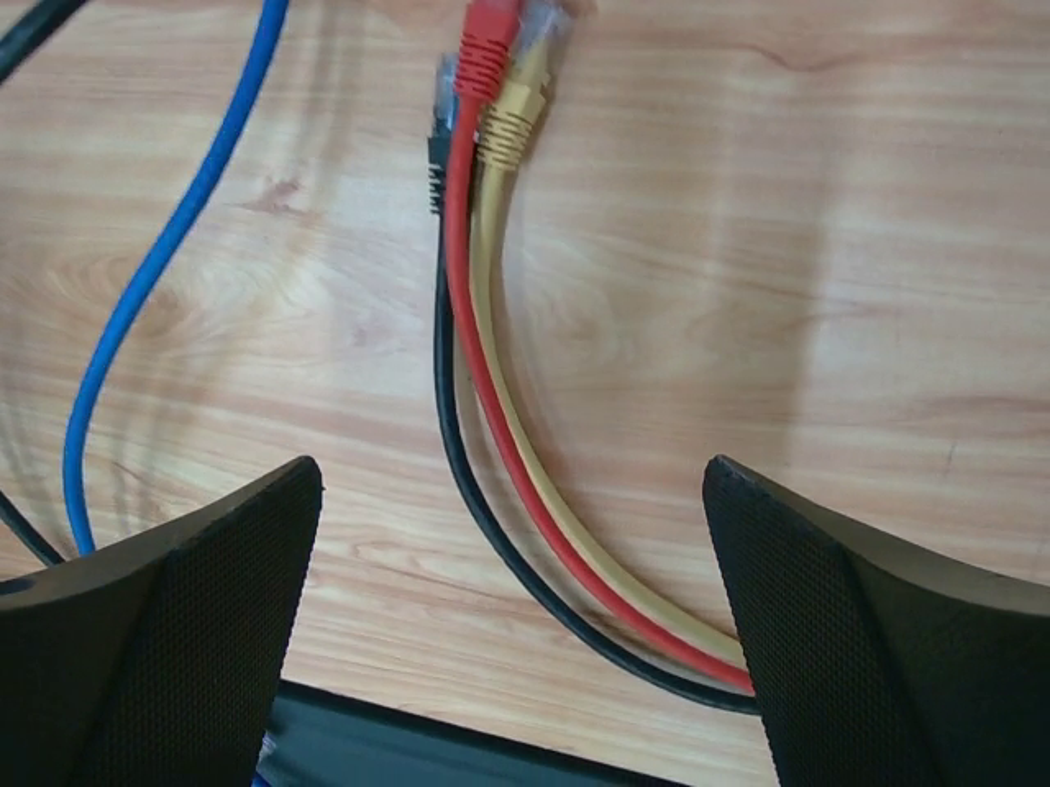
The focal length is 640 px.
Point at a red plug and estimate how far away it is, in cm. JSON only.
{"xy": [489, 25], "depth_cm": 16.4}
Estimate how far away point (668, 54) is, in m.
0.17
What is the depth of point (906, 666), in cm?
7.3
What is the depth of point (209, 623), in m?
0.10
